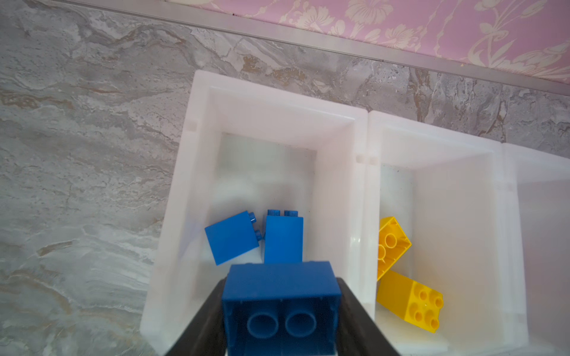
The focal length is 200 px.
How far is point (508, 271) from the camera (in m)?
0.147
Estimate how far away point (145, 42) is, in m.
0.201
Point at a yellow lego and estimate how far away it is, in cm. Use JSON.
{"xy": [412, 300], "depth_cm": 17.1}
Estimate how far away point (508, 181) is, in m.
0.158
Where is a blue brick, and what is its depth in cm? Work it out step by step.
Location: (283, 227)
Edge pixels: (264, 236), (302, 237)
Span in the image = √((302 − 264)² + (237 − 236)²) = 38 px
Physical span ≈ 3.2 cm
Depth = focal length × physical span / span in the image = 200 × 3.2 / 38 = 16.8 cm
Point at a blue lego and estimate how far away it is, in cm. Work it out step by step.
Location: (232, 235)
Edge pixels: (210, 246), (253, 228)
Span in the image = √((253 − 210)² + (246 − 228)²) = 47 px
Physical span ≈ 3.8 cm
Depth = focal length × physical span / span in the image = 200 × 3.8 / 47 = 16.2 cm
